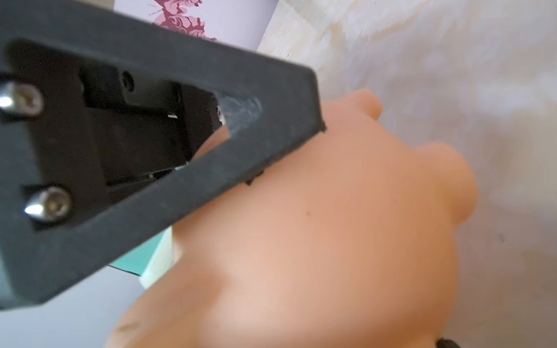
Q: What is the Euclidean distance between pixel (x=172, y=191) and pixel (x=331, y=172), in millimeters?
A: About 40 millimeters.
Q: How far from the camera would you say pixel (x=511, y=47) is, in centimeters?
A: About 14.7 centimeters.
